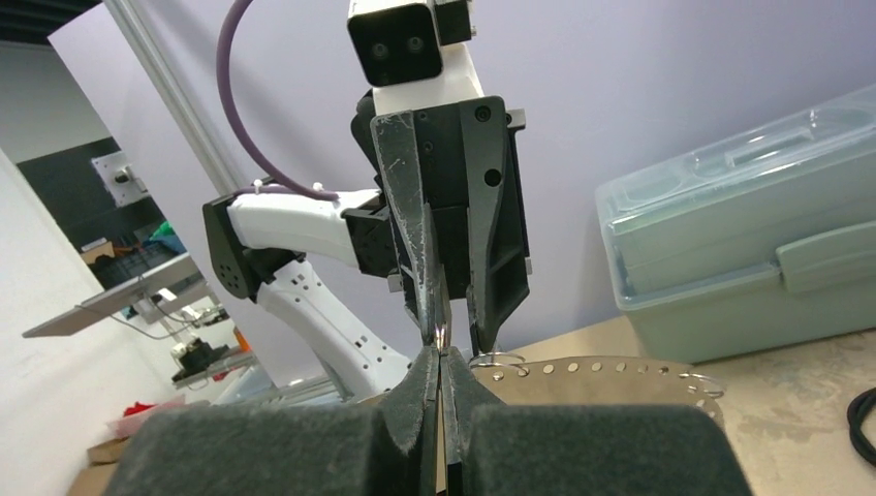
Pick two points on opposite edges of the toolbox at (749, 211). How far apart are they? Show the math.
Actual span ≈ 26.3 cm
Opposite edges: (734, 137), (777, 345)
Span in the image = √((777 - 734)² + (345 - 137)²) = 212 px
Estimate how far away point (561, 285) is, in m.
0.762
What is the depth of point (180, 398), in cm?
261.4
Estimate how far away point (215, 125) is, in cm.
76.7
